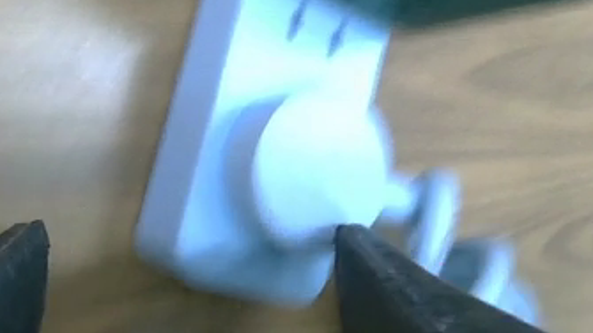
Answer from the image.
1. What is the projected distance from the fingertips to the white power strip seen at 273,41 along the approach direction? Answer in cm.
Still 4.5 cm.
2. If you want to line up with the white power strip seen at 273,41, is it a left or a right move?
My answer: right.
